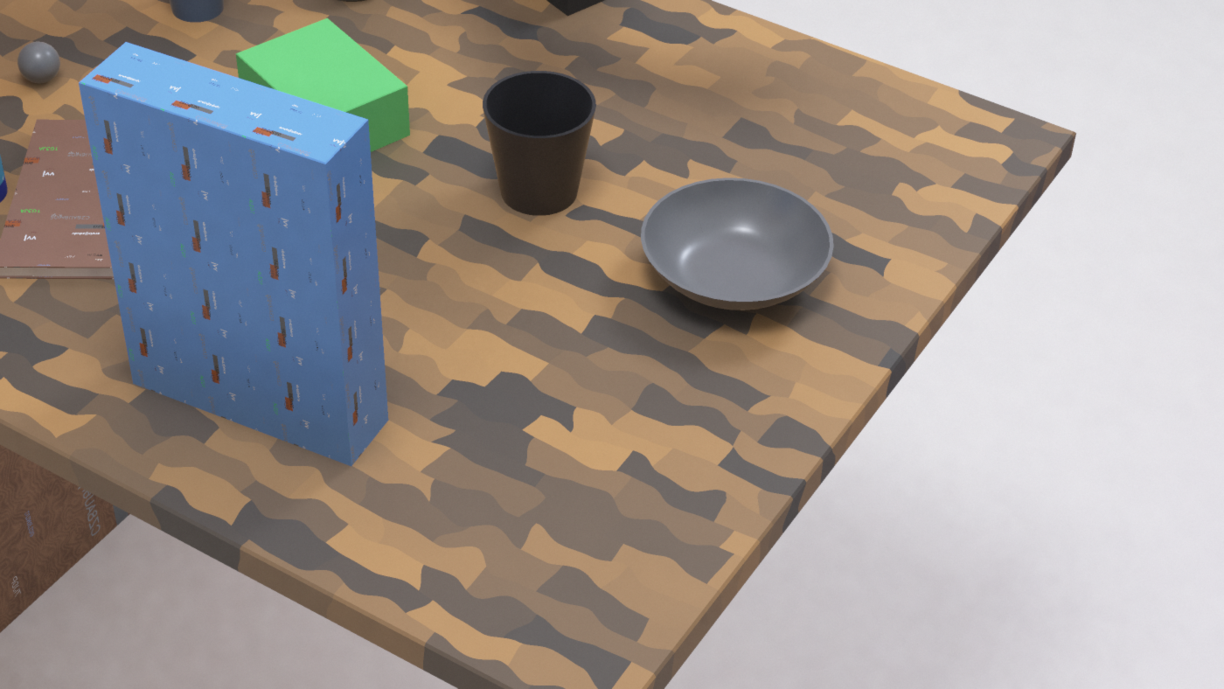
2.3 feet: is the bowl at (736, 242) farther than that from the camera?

Yes

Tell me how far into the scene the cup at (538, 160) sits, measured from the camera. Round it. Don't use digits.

Five feet

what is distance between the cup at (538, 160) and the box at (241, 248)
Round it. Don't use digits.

One foot

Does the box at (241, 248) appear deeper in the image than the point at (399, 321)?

No

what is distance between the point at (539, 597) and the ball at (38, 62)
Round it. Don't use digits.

Two feet

